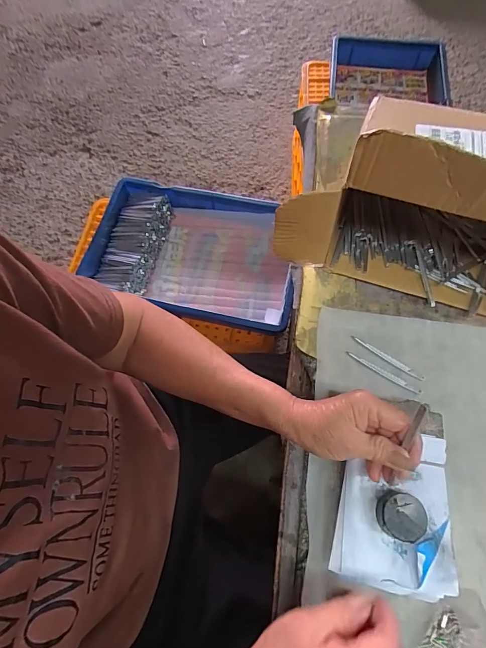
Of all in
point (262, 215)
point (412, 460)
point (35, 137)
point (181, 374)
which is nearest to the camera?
point (412, 460)

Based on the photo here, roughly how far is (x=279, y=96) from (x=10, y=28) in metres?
0.992

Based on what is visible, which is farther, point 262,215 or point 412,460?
point 262,215

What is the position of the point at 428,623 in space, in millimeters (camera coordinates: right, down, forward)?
(172, 277, 337)

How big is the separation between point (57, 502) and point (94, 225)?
69.5 cm

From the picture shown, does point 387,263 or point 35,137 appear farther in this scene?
point 35,137

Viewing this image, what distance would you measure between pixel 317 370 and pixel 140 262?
0.461 meters

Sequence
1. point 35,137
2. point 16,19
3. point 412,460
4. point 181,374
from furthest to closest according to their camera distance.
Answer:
point 16,19 → point 35,137 → point 181,374 → point 412,460

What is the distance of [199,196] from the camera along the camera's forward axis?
2.529 feet

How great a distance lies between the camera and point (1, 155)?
3.814ft

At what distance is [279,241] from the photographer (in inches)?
16.63

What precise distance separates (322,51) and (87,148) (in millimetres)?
890

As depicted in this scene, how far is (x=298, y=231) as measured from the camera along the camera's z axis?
0.408 m

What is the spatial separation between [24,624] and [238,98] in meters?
1.430

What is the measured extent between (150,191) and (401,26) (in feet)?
4.307

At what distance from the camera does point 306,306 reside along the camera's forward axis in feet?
1.497

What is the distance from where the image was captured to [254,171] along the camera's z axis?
46.62 inches

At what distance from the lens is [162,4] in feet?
4.438

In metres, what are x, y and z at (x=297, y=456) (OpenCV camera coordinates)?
(0.059, 0.144, 0.397)

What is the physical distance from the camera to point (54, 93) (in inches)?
48.42

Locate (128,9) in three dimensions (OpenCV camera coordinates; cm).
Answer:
(-42.8, -117.6, 136.3)

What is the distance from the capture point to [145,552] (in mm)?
358

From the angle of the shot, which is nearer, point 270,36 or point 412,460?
point 412,460
